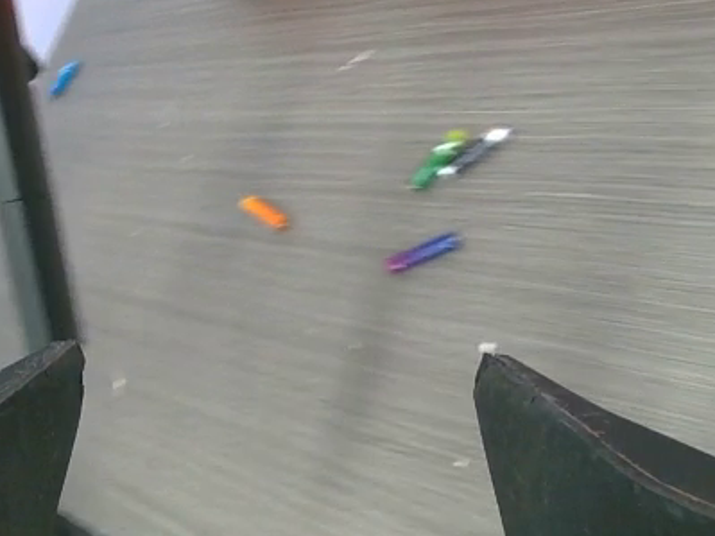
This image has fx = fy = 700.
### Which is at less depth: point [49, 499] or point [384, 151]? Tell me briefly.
Checking point [49, 499] against point [384, 151], the one with less depth is point [49, 499].

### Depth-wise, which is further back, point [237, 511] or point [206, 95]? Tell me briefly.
Of point [237, 511] and point [206, 95], the one farther from the camera is point [206, 95].

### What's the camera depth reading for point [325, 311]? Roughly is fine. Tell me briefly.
The depth of point [325, 311] is 43 centimeters.

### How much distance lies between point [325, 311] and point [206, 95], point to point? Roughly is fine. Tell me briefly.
The segment joining point [325, 311] and point [206, 95] has a length of 24 centimeters.

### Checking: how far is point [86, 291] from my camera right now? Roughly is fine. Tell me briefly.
Point [86, 291] has a depth from the camera of 55 centimeters.

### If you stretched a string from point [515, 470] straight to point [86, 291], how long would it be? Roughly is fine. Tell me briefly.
Taking depth into account, point [515, 470] and point [86, 291] are 49 centimeters apart.

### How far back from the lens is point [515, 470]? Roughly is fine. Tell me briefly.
The camera sees point [515, 470] at a depth of 13 centimeters.

